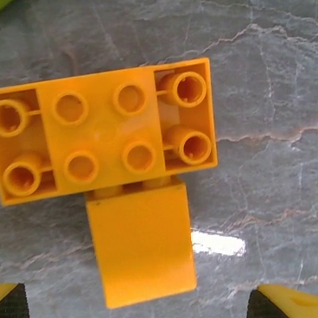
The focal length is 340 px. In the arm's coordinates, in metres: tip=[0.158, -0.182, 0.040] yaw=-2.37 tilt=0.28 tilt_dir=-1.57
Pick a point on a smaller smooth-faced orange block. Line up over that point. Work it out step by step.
Smaller smooth-faced orange block: pixel (142, 244)
Going straight down, the gripper lands at: (127, 270)
Error right in the image ≈ 0.005 m
Error up in the image ≈ 0.009 m
Image right, in the arm's axes = (cos(yaw), sin(yaw)) = (cos(-2.37), sin(-2.37)) = (-0.717, -0.697)
Image up, in the arm's axes = (-sin(yaw), cos(yaw)) = (0.697, -0.717)
Move = error right * image right + error up * image up = 0.005 * (-0.717, -0.697) + 0.009 * (0.697, -0.717) = (0.003, -0.010) m
Target = tip + move = (0.158, -0.182) + (0.003, -0.010) = (0.161, -0.192) m
Distance to move = sqrt(0.003^2 + (-0.010)^2) = 0.010 m
Lined up before moving (within 0.02 m)? 0.010 < 0.02, so yes
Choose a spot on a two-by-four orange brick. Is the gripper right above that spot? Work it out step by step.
Two-by-four orange brick: pixel (96, 130)
Going straight down, the gripper lands at: (127, 270)
Error right in the image ≈ -0.008 m
Error up in the image ≈ 0.046 m
Image right, in the arm's axes = (cos(yaw), sin(yaw)) = (cos(-2.37), sin(-2.37)) = (-0.717, -0.697)
Image up, in the arm's axes = (-sin(yaw), cos(yaw)) = (0.697, -0.717)
Move = error right * image right + error up * image up = -0.008 * (-0.717, -0.697) + 0.046 * (0.697, -0.717) = (0.038, -0.027) m
Target = tip + move = (0.158, -0.182) + (0.038, -0.027) = (0.196, -0.209) m
Distance to move = sqrt(0.038^2 + (-0.027)^2) = 0.047 m
Lined up (within 0.02 m)? 0.047 >= 0.02, so no
